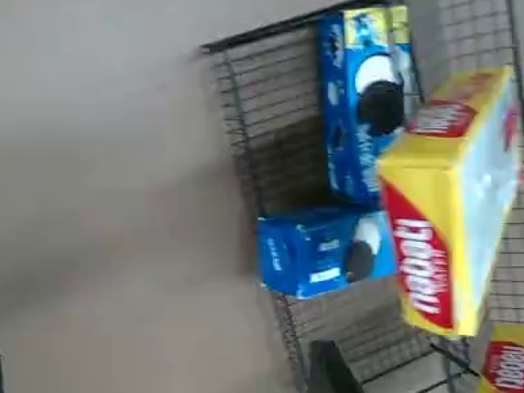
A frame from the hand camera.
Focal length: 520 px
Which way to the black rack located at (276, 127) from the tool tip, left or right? Right, I think.
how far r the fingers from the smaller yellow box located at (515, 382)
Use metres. 0.328 metres in a straight line.
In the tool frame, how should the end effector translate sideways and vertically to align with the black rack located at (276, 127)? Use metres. The in-plane displacement from the gripper axis to the black rack located at (276, 127) amounts to 0.092 metres right and 0.049 metres up.
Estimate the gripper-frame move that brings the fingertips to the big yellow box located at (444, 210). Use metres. The hand-frame displacement from the fingertips to the big yellow box located at (444, 210) is 0.123 metres right, 0.025 metres up and 0.083 metres forward.
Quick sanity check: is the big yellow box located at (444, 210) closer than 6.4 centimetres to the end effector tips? No
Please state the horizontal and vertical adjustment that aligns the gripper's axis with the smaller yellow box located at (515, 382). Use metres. The gripper should go 0.235 metres right and 0.121 metres down.
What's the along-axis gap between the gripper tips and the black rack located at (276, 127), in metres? Still 0.369 metres.
